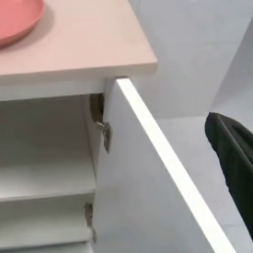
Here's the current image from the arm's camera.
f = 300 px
please estimate depth for the cabinet door at (179, 191) -> approx. 29.3 cm
How far from the camera would you say point (112, 171) is? -> approx. 48.8 cm
is point (174, 173) closer than 70 cm to the camera
Answer yes or no. -> yes
Tell which is farther away: point (228, 220) or point (157, 143). -> point (228, 220)
Estimate how far from the lens point (226, 107) is. -> approx. 145.4 cm
Next, the distance between point (138, 251) and the cabinet door at (179, 191). -> approx. 19.8 cm
Find the real distance, not the image one, between point (112, 171) and point (221, 247). -> approx. 24.8 cm
please estimate depth for point (138, 251) -> approx. 44.6 cm
